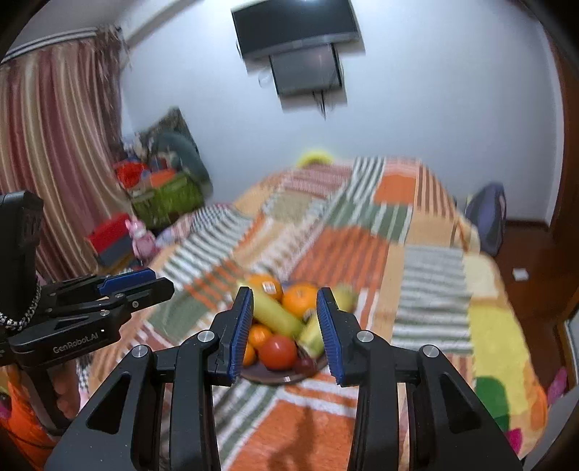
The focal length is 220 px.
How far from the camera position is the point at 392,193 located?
55.9 centimetres

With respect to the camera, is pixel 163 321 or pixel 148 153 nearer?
pixel 163 321

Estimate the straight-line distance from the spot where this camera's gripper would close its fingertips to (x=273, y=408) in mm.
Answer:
179

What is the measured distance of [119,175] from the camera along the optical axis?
140.5 centimetres

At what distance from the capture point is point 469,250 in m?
0.420

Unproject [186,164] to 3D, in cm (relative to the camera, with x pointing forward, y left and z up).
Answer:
(153.1, 73.7, 58.0)

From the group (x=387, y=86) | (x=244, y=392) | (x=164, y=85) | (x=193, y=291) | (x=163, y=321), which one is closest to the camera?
(x=244, y=392)

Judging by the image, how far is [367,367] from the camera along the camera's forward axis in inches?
2.47

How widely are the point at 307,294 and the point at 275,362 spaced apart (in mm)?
108

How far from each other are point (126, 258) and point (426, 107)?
188.3 cm

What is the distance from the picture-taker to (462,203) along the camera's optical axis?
3.906ft

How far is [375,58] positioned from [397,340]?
1.395 m

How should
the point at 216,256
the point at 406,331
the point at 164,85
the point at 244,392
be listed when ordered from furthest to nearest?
the point at 164,85, the point at 216,256, the point at 406,331, the point at 244,392

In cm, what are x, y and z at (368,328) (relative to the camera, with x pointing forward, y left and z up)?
(28.2, -12.1, -12.5)

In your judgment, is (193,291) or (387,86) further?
(387,86)

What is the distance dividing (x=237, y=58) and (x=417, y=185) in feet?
4.465

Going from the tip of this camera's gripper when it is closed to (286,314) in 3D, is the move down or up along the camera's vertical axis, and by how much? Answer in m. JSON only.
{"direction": "down", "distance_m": 0.061}

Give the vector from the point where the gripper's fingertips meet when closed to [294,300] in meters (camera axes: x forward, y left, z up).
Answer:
(0.179, -0.015, -0.048)

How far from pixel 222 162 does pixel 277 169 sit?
447mm

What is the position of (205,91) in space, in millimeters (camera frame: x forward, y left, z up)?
(1287, 558, 1077)

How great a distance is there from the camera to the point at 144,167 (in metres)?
1.441

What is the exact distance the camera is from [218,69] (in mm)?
1171

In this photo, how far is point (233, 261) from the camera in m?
0.470

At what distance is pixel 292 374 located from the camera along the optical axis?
23.3 centimetres

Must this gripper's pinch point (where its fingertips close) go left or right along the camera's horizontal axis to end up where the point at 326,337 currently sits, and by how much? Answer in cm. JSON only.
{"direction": "right", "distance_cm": 1.8}

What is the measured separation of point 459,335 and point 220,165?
1728mm
